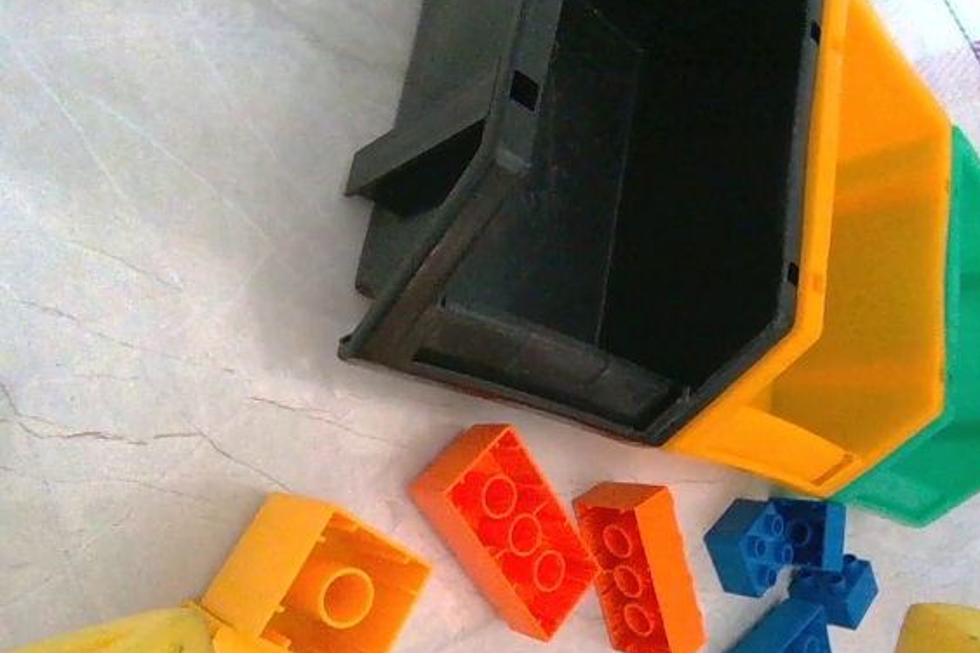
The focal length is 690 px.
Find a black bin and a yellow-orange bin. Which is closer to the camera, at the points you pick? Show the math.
Black bin: at (582, 181), depth ≈ 26.2 cm
Yellow-orange bin: at (848, 385), depth ≈ 31.2 cm
Comparison: 26.2 < 31.2
Closer: black bin
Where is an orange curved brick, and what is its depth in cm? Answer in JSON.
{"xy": [629, 519], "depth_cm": 24.3}
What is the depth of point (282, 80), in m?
0.189
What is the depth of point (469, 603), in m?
0.222
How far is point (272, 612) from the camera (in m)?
0.139
